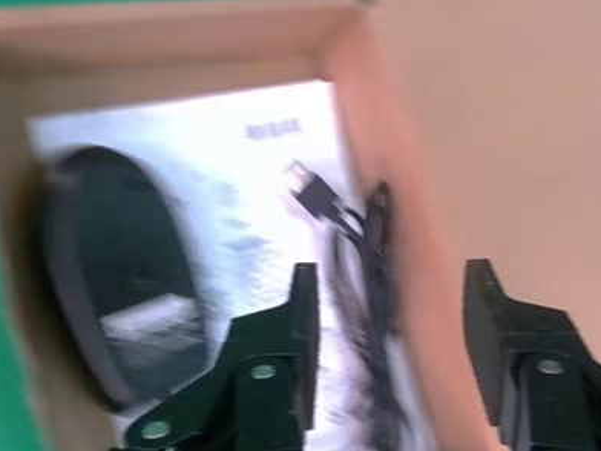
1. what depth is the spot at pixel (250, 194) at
The depth is 336 millimeters.
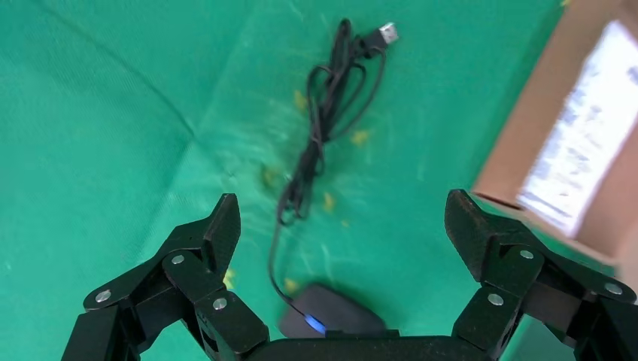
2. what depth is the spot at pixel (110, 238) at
The depth is 230 millimeters.
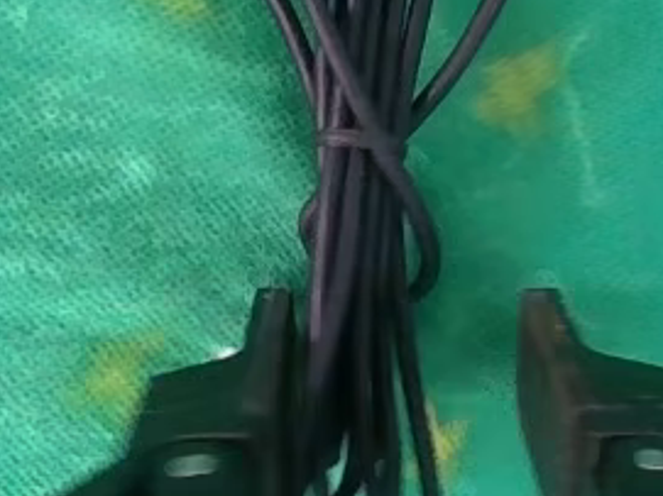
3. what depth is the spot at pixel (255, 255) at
The depth is 163 millimeters.
